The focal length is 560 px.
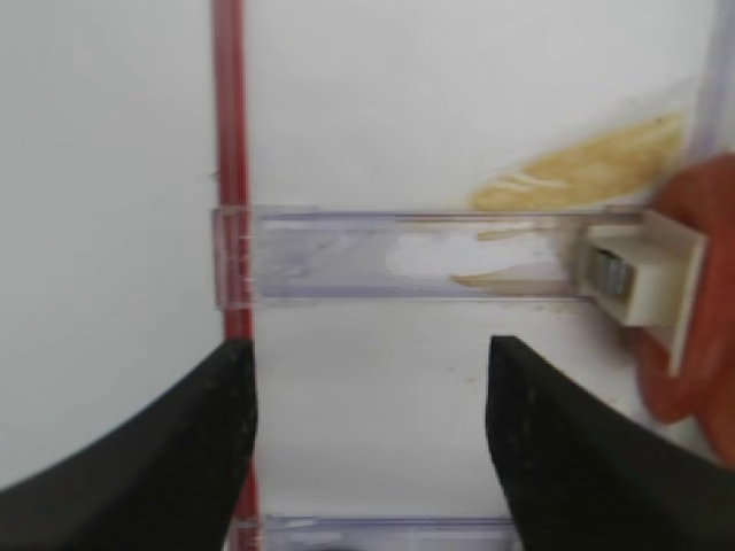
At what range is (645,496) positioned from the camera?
2.42 inches

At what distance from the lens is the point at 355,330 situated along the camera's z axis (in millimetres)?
223

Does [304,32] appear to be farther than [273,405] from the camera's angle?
No

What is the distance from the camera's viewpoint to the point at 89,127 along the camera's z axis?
20.0 centimetres

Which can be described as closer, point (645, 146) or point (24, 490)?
point (24, 490)

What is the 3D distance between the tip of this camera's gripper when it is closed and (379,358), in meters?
0.107

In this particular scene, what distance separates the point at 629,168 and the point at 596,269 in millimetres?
39

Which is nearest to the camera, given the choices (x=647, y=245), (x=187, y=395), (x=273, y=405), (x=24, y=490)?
(x=24, y=490)

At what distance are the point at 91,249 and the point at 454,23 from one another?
0.155 metres

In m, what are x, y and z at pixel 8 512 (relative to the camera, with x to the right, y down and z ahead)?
(-0.038, 0.028, 0.059)

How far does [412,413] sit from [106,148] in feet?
0.512

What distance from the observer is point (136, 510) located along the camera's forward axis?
6.3 centimetres

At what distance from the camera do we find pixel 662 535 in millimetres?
54

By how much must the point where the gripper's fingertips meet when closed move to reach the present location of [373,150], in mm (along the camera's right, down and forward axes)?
(1, -63, 81)

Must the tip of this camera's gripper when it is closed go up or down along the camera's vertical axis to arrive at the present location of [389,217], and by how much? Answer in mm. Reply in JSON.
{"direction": "up", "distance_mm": 40}

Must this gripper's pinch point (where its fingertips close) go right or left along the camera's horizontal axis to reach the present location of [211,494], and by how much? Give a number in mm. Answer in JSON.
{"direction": "left", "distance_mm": 26}

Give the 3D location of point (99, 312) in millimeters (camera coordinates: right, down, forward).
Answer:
(-105, 25, 222)

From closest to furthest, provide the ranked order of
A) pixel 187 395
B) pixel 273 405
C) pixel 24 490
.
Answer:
pixel 24 490 → pixel 187 395 → pixel 273 405

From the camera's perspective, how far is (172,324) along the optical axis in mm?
223

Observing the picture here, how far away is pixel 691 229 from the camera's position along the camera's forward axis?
17.1cm

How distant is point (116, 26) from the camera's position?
0.191m

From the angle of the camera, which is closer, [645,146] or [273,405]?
[645,146]

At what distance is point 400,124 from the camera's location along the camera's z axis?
0.199 metres

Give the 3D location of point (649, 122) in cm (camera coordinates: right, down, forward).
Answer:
(9.8, -4.4, 19.8)

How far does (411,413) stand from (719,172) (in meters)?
0.141

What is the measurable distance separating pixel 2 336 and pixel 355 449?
0.149 metres

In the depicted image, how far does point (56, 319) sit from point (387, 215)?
0.447 ft
